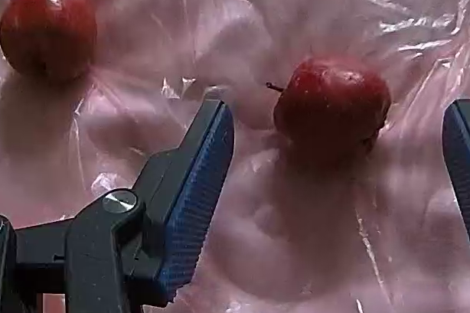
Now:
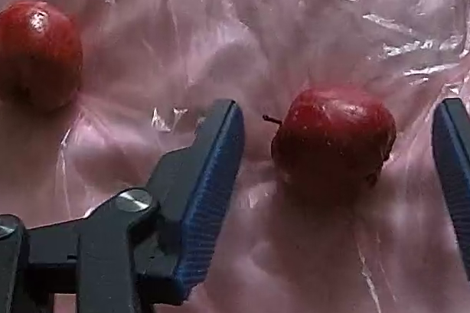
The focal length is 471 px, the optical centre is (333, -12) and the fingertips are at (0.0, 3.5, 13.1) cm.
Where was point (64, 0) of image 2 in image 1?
out of view
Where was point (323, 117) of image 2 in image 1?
[323, 82]
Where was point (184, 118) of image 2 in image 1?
[192, 86]
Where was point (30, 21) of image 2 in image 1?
out of view
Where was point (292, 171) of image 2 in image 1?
[294, 136]
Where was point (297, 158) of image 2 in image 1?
[299, 124]
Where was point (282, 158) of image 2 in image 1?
[284, 124]
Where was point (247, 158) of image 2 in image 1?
[249, 130]
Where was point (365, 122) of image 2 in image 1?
[362, 87]
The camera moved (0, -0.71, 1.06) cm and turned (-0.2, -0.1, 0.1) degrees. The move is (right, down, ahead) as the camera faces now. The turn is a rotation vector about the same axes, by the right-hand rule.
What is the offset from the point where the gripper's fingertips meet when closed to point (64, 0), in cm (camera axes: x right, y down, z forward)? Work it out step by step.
Same point in image 1: out of view, so can't triangulate
Depth ≈ 13.6 cm
Right of the camera ≈ -8.8 cm
Down from the camera ≈ 0.4 cm
Offset = (right, down, depth) − fingertips = (-8.8, 0.4, 13.6) − (0.0, 3.5, 13.1) = (-8.8, -3.1, 0.5) cm
Between the fingers? no
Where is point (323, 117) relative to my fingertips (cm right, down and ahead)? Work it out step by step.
Same point in image 1: (323, 82)
Lens distortion: small
With the camera's turn undone = (323, 82) rotated by (0.2, 0.1, -0.1) degrees = (324, 80)
Disparity in y = 80 − 117 = -37 px
Pixels from centre = 80 − (-12) = 92 px
Depth = (focal length × move down − pixels from centre × move ahead) ÷ disparity = (471 × (-0.71) − 92 × 1.06) ÷ (-37) = (-334.41 − 97.52) ÷ (-37) = -431.93 ÷ (-37) = 11.7 cm
Right of the camera = (x − centre x) × depth ÷ focal length = (323 − 333) × 11.7 ÷ 471 = -0.2 cm
Down from the camera = (y − centre y) × depth ÷ focal length = (117 − (-12)) × 11.7 ÷ 471 = 3.2 cm
Offset = (right, down, depth) − fingertips = (-0.2, 3.2, 11.7) − (0.0, 3.5, 13.1) = (-0.2, -0.3, -1.4) cm
Between the fingers? yes
